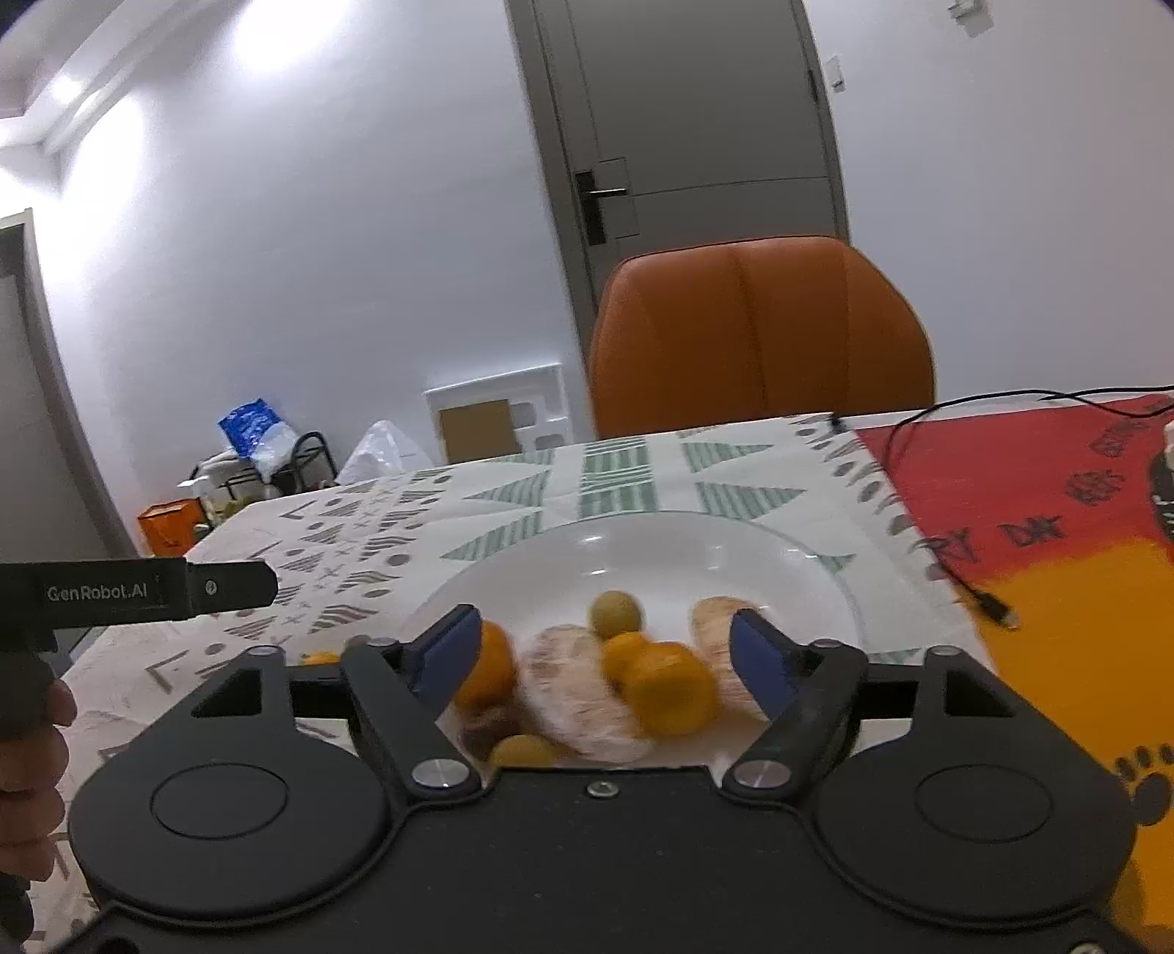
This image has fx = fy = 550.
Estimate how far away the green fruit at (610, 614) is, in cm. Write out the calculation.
True size ≈ 2.5 cm
Opposite edges: (589, 620), (639, 606)
Apparent size = sqrt((639 - 589)^2 + (620 - 606)^2) = 52 px
Depth = focal length * true size / apparent size = 550 * 2.5 / 52 = 26.4 cm
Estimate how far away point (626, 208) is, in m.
1.478
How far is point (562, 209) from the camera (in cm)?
148.7
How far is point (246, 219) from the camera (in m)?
1.496
